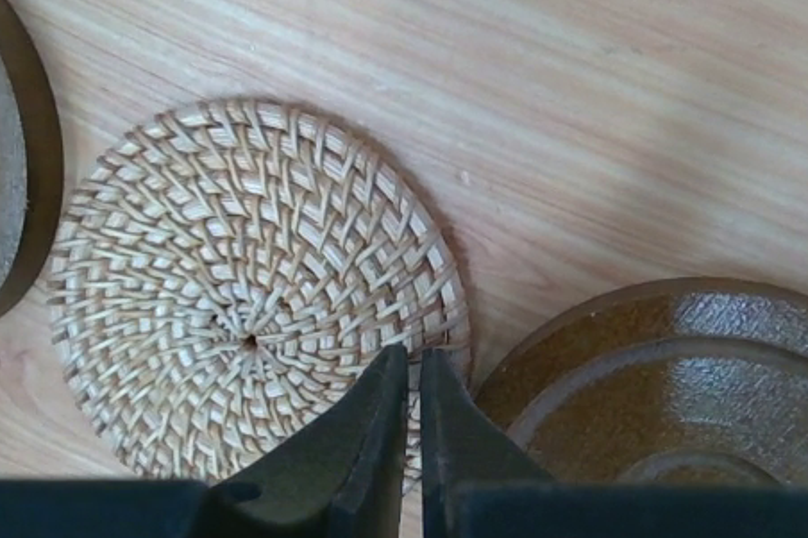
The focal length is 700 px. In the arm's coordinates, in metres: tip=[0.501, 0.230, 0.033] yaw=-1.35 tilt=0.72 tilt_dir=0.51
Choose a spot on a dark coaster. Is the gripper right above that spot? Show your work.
Dark coaster: at (753, 440)
Where the gripper would land: (424, 354)
Offset right in the image: about 0.068 m
Offset up in the image: about -0.010 m
Image right, in the arm's axes = (cos(yaw), sin(yaw)) = (cos(-1.35), sin(-1.35)) = (0.219, -0.976)
Image up, in the arm's axes = (-sin(yaw), cos(yaw)) = (0.976, 0.219)
Move = offset right * image right + offset up * image up = 0.068 * (0.219, -0.976) + (-0.010) * (0.976, 0.219) = (0.005, -0.069) m
Target = tip + move = (0.501, 0.230) + (0.005, -0.069) = (0.506, 0.161) m
Length of the move = sqrt(0.005^2 + (-0.069)^2) = 0.069 m
Lined up (within 0.02 m)? 0.069 >= 0.02, so no
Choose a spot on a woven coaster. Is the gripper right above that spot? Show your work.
Woven coaster: at (244, 288)
Where the gripper would land: (424, 354)
Offset right in the image: about -0.041 m
Offset up in the image: about 0.013 m
Image right, in the arm's axes = (cos(yaw), sin(yaw)) = (cos(-1.35), sin(-1.35)) = (0.219, -0.976)
Image up, in the arm's axes = (-sin(yaw), cos(yaw)) = (0.976, 0.219)
Move = offset right * image right + offset up * image up = -0.041 * (0.219, -0.976) + 0.013 * (0.976, 0.219) = (0.004, 0.043) m
Target = tip + move = (0.501, 0.230) + (0.004, 0.043) = (0.505, 0.273) m
Length of the move = sqrt(0.004^2 + 0.043^2) = 0.043 m
Lined up (within 0.02 m)? 0.043 >= 0.02, so no
